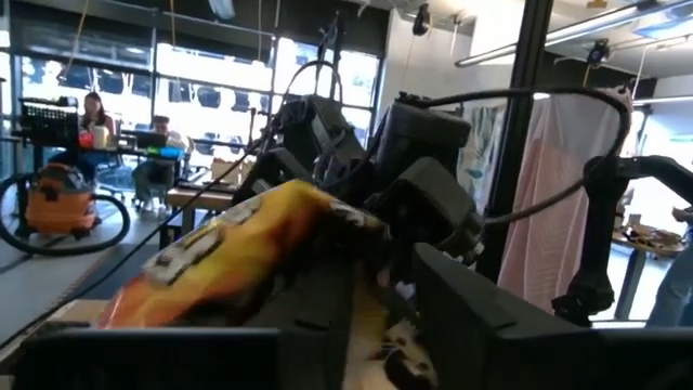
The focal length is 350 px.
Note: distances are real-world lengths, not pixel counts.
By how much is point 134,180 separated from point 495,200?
9.807ft

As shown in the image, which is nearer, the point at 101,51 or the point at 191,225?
the point at 191,225

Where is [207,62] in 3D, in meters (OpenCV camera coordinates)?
(-1.142, -1.094, 2.801)

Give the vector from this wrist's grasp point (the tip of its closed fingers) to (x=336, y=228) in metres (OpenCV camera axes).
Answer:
(-0.014, -0.009, 0.004)

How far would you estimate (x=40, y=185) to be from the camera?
2.39 metres

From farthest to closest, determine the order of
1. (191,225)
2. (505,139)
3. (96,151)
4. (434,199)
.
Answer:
(96,151) → (191,225) → (505,139) → (434,199)

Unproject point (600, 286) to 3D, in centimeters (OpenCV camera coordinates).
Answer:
(44.5, 15.6, 61.5)

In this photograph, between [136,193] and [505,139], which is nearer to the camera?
[505,139]

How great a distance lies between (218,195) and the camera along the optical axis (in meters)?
1.30

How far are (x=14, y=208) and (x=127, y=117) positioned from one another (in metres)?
1.00

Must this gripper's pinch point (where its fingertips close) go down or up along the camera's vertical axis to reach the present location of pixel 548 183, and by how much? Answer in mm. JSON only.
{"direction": "up", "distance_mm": 97}

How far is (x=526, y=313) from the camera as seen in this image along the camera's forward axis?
6.3cm

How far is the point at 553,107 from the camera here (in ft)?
5.84

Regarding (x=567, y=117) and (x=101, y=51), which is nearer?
(x=567, y=117)

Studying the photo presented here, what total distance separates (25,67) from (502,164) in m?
3.61

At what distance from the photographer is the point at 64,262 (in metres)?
2.32

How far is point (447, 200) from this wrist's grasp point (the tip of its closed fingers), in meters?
0.12

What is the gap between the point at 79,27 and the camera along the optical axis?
8.705 ft

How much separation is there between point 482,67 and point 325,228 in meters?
3.61

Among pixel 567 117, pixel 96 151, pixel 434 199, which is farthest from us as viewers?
pixel 96 151

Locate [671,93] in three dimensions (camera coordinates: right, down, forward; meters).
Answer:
(3.073, -0.998, 3.305)

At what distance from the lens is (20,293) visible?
189.8cm

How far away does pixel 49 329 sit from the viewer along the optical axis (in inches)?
19.51

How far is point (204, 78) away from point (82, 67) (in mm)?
938

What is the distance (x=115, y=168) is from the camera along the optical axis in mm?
2791

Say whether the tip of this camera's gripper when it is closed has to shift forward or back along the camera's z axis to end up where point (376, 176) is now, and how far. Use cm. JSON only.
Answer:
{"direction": "forward", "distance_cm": 19.2}

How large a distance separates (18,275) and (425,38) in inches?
135.51
